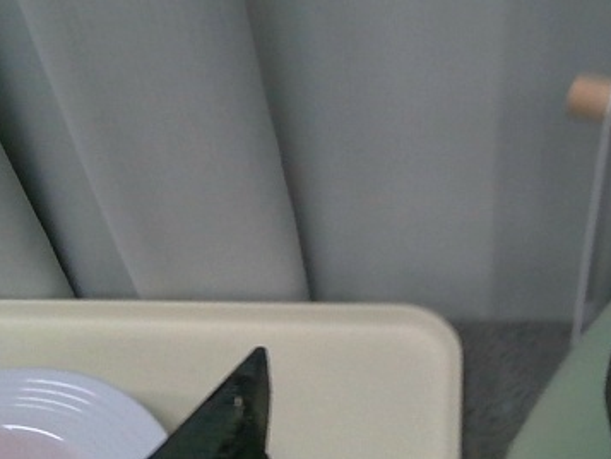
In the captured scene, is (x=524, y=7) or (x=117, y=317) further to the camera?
(x=117, y=317)

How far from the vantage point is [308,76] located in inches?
12.56

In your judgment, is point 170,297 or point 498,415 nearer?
point 498,415

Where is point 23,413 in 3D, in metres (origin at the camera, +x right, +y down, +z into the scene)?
(-0.157, 0.103, 0.399)

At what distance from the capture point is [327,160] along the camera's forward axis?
0.34 metres

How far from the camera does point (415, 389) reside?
1.223 ft

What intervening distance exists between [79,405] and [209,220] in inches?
5.27

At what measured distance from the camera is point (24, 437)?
383mm

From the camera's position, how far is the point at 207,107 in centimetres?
31.5

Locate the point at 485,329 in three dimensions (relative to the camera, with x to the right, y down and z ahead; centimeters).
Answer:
(10.8, 6.0, 40.4)

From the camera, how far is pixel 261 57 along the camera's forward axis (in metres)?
0.32

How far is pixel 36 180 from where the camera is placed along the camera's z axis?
395 mm

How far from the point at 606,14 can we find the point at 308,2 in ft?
0.42

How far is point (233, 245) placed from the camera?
37.3cm

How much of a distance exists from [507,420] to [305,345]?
0.410 feet

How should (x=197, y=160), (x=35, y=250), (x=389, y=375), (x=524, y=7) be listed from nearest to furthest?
(x=524, y=7), (x=197, y=160), (x=389, y=375), (x=35, y=250)

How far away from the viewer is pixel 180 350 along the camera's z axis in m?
0.42

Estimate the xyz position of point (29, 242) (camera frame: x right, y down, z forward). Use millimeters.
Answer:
(-159, 7, 412)

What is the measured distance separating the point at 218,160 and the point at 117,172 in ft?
0.16

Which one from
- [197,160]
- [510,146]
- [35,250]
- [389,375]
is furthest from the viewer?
[35,250]

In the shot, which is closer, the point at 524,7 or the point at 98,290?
the point at 524,7

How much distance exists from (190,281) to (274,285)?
0.05 metres

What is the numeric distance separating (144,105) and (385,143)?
0.368ft
